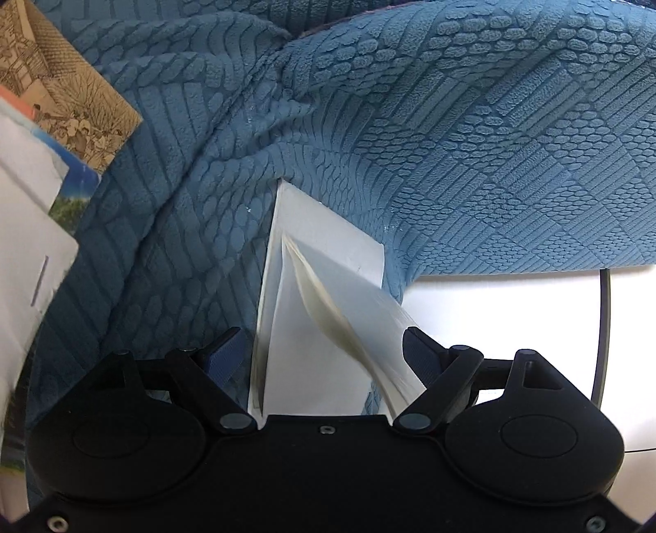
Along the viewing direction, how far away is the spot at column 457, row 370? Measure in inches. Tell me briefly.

The camera is 3.3 inches from the spot at column 457, row 370.

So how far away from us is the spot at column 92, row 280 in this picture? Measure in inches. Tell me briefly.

I'd say 3.7 inches.

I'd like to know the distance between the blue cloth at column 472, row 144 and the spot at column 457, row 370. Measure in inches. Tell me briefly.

Somewhere around 7.4 inches.

